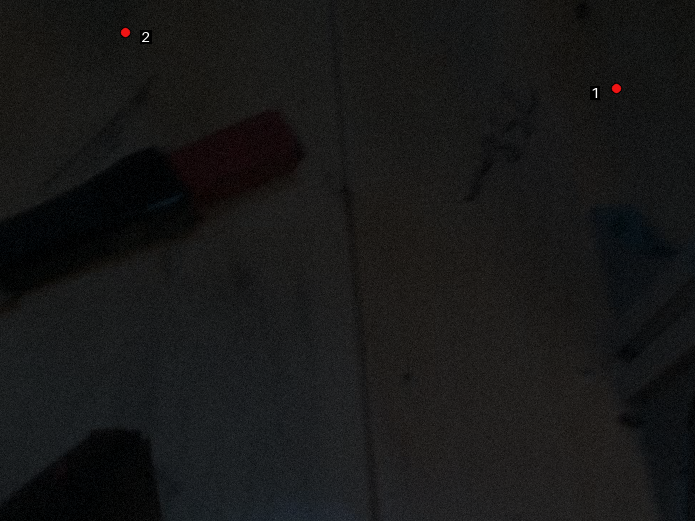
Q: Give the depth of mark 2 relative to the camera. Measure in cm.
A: Around 38 cm.
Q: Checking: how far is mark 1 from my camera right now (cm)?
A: Estimated at 39 cm.
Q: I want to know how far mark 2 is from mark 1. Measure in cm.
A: Around 22 cm, point to point.
